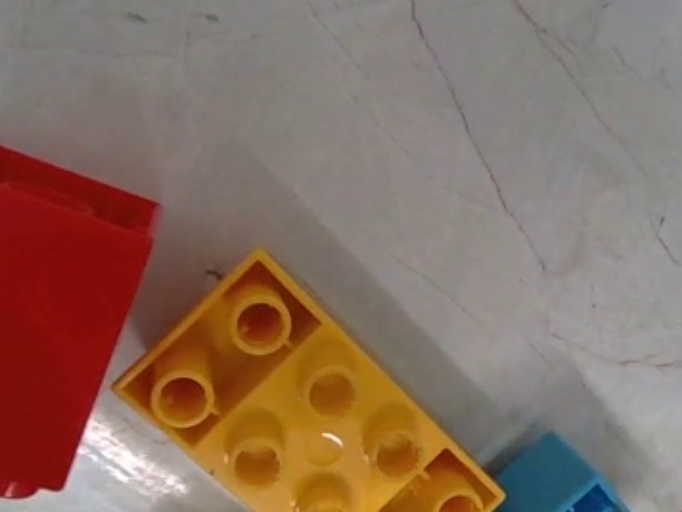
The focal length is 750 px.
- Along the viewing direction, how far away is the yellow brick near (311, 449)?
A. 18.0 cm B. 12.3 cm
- B
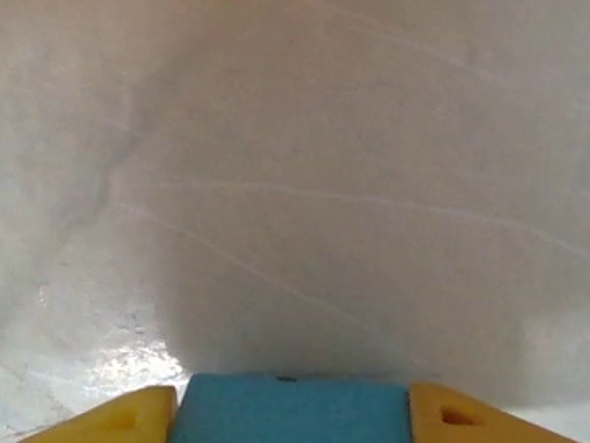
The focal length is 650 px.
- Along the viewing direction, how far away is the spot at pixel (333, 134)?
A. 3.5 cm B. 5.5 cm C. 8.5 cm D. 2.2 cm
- C
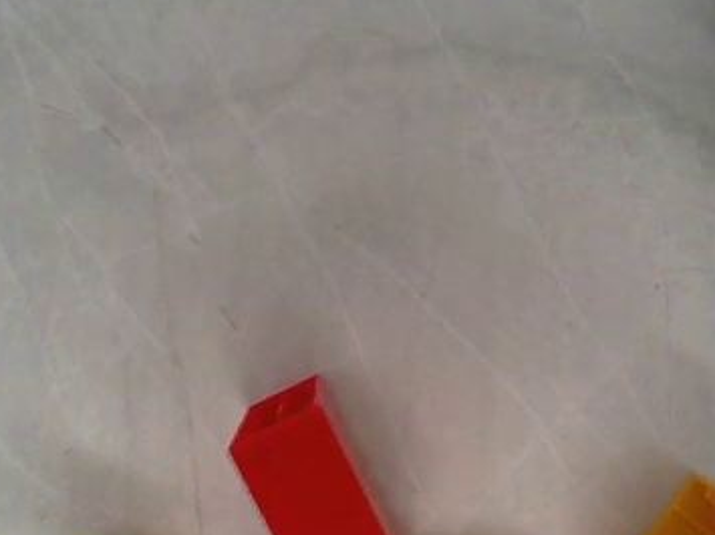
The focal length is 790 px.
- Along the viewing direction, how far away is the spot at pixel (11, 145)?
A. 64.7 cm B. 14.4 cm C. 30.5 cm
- B
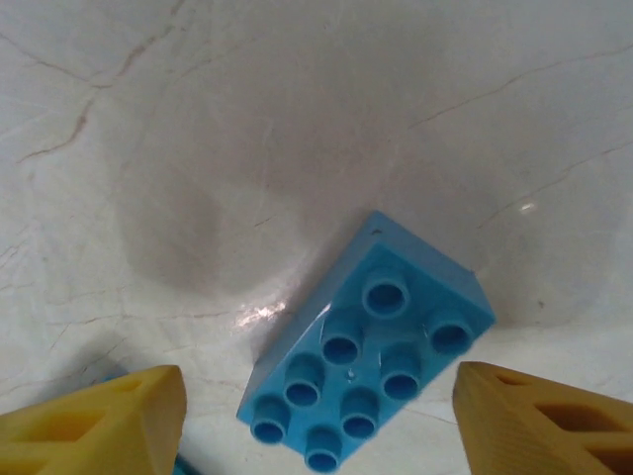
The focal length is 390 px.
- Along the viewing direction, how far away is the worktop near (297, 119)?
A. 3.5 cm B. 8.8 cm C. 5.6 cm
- B
